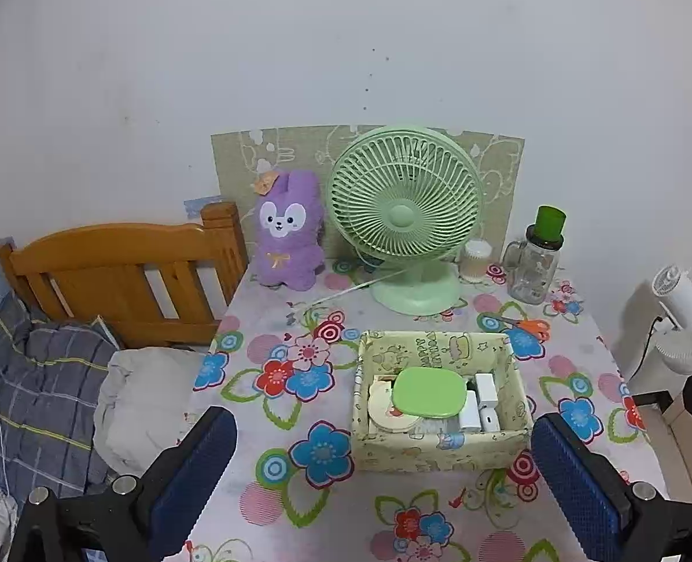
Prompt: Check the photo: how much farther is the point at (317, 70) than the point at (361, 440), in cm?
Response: 21.3 cm

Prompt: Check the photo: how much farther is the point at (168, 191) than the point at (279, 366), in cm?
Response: 15.7 cm

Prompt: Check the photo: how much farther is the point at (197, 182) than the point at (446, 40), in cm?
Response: 19.6 cm

